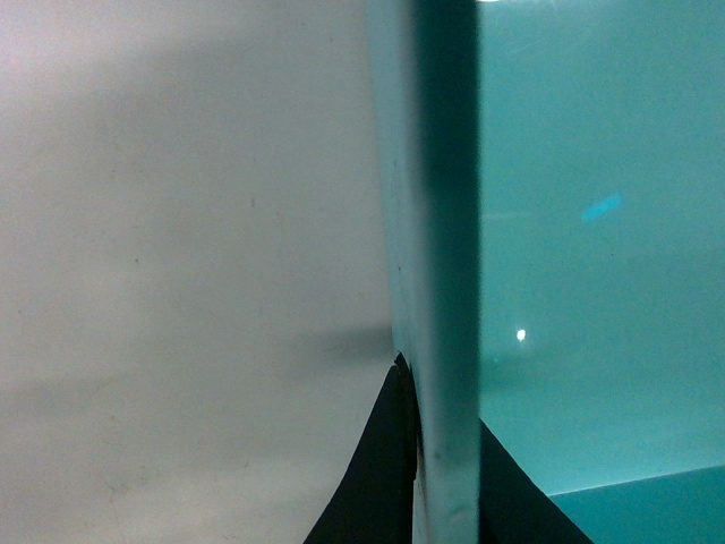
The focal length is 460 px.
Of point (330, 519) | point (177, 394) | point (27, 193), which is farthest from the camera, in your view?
point (177, 394)

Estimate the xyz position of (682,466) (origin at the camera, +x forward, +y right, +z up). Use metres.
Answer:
(0.166, 0.113, -0.067)

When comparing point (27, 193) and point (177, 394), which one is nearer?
point (27, 193)

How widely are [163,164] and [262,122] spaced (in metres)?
0.028

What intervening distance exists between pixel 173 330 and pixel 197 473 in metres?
0.057

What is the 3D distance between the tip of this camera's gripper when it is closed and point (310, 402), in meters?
0.057

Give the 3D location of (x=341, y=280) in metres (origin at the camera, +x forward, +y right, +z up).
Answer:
(0.133, -0.009, 0.001)

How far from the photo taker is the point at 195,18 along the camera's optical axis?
109mm

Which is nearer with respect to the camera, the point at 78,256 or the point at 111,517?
the point at 78,256

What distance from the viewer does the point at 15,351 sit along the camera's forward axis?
135 millimetres

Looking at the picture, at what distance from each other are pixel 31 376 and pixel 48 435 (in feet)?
0.073

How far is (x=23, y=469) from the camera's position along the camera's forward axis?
0.491ft

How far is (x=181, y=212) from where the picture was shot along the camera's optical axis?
122 millimetres

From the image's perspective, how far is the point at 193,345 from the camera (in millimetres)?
138

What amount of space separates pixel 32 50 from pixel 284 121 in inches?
2.40

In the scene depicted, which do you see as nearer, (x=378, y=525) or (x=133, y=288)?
(x=378, y=525)

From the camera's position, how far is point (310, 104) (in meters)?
0.115

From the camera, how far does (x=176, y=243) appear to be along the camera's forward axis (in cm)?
12.5

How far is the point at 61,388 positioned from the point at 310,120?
11.3 centimetres

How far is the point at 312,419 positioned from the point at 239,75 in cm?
10.4

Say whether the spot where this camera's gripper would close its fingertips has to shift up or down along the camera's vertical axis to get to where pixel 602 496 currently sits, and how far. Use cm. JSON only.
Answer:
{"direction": "down", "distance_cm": 5.4}

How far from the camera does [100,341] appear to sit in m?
0.137

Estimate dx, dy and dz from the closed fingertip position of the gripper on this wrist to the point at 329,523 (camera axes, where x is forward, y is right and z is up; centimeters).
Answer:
(-3.7, -1.5, -1.1)

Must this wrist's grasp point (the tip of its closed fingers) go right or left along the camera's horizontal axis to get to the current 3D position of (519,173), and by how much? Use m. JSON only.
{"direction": "right", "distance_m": 0.032}

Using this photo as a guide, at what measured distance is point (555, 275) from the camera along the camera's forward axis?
0.139 meters

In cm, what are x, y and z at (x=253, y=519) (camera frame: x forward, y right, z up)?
(16.7, -4.4, -8.7)

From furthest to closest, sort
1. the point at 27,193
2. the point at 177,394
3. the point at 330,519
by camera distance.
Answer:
1. the point at 177,394
2. the point at 27,193
3. the point at 330,519
